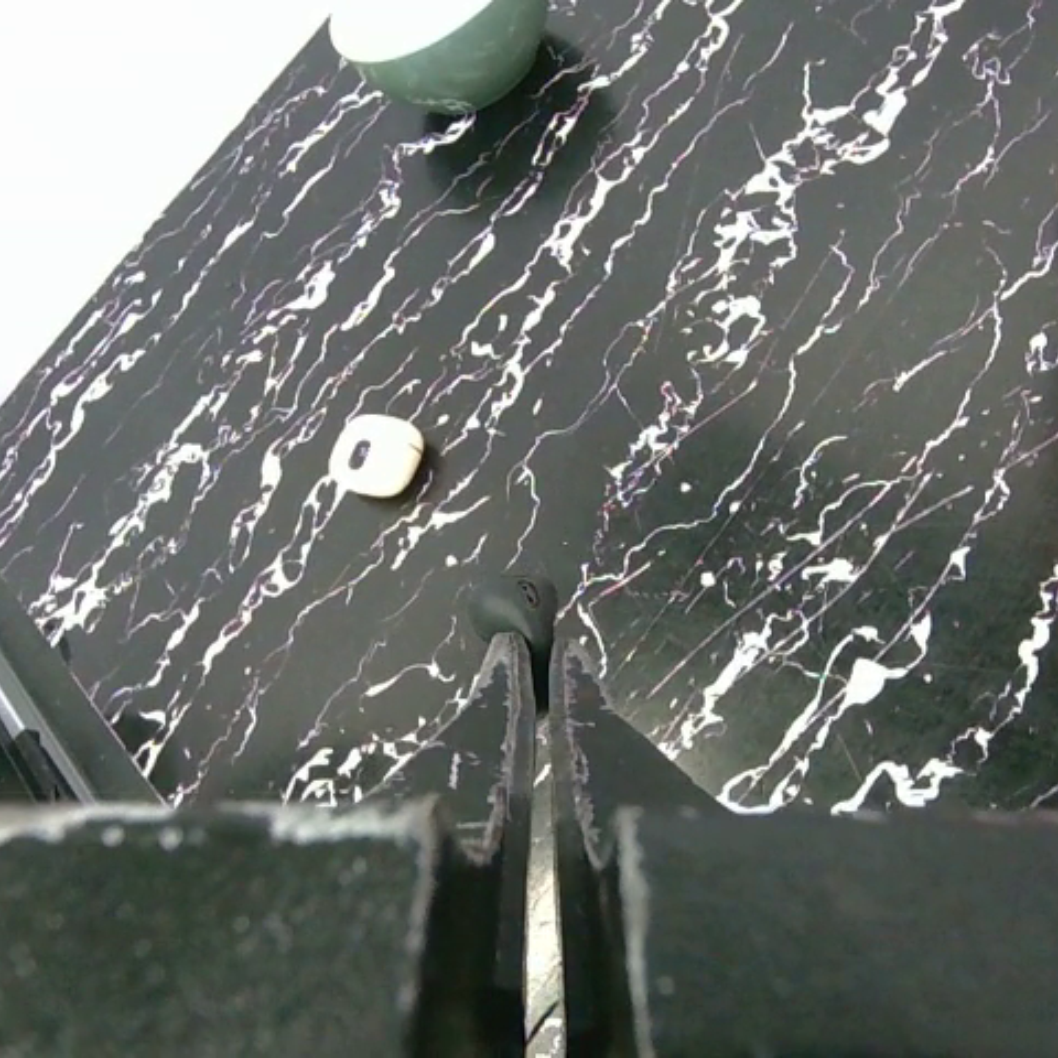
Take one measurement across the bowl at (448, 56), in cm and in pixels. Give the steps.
Physical size ≈ 12.4 cm
Edge pixels: (344, 57), (534, 57)
Size in pixels = 534 - 344 = 190 px
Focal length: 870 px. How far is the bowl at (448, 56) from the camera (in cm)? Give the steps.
Depth = focal length * physical size / size in pixels = 870 * 12.4 / 190 = 56.8 cm
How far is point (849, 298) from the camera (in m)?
0.41
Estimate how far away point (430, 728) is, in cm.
41.2
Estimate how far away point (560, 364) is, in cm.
47.2
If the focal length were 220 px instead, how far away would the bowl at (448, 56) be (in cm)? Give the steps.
Depth = focal length * physical size / size in pixels = 220 * 12.4 / 190 = 14.4 cm
